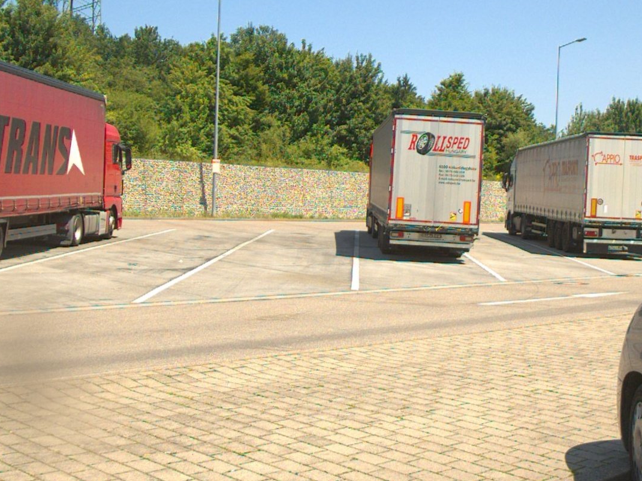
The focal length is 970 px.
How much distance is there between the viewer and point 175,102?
51.8m

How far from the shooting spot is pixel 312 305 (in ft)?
51.3

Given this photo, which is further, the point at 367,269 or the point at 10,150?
the point at 367,269

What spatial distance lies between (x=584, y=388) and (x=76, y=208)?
2007cm

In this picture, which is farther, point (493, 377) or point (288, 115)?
point (288, 115)

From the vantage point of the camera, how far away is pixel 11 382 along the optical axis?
8.34m

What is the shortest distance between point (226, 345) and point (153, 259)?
44.1ft

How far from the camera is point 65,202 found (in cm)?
2489

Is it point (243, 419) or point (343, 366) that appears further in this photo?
point (343, 366)

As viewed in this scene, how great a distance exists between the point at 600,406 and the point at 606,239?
25.7 m

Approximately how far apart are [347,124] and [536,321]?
154 ft

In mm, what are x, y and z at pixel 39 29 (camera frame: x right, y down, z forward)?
(-12970, -9319, 45272)

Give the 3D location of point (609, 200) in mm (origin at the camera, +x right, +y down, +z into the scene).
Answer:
(9595, -1271, 31629)

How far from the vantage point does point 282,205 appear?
171ft

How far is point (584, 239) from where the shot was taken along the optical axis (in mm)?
31778

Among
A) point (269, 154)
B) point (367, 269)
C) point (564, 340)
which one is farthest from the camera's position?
point (269, 154)

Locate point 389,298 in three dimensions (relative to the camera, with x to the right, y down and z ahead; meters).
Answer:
(1.22, 0.97, 17.11)

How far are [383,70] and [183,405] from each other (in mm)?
56184

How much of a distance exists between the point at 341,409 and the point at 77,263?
1584 cm

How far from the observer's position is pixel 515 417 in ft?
22.2

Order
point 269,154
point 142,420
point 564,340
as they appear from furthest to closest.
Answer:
point 269,154, point 564,340, point 142,420

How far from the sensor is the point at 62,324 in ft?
41.2

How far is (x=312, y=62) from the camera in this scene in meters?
58.6
